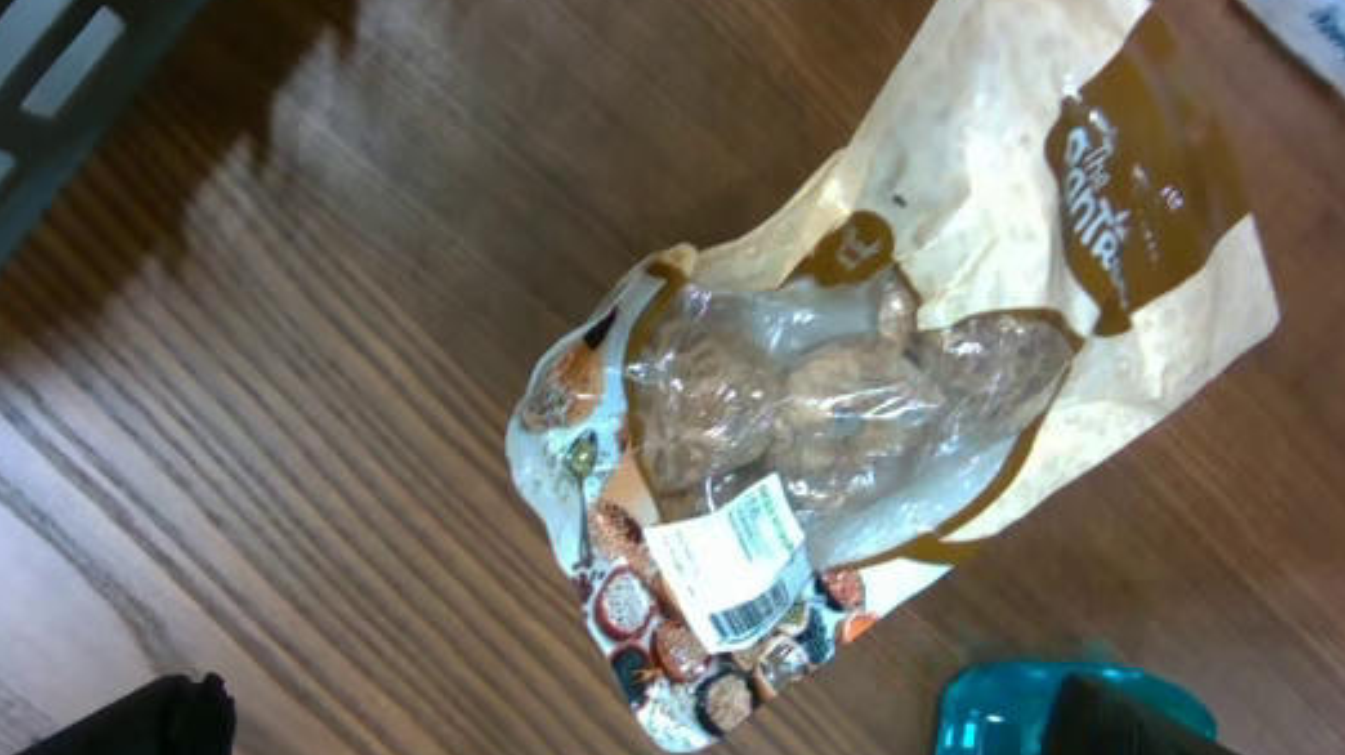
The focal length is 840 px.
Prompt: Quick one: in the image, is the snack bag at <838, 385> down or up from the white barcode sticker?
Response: Up

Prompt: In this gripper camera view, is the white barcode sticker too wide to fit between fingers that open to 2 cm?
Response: Yes

